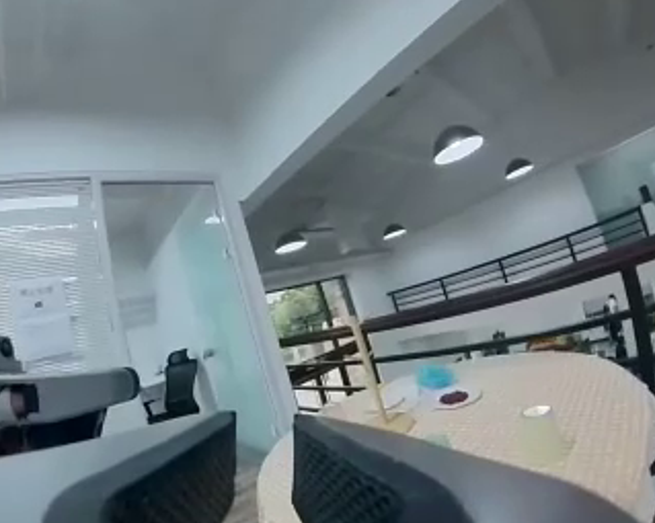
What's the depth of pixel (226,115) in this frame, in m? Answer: 2.60
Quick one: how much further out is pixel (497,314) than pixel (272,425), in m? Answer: 4.14
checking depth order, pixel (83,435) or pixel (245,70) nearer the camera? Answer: pixel (83,435)
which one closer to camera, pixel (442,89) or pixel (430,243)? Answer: pixel (442,89)
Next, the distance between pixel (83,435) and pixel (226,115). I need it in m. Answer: 2.93
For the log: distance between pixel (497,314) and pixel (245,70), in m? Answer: 6.42
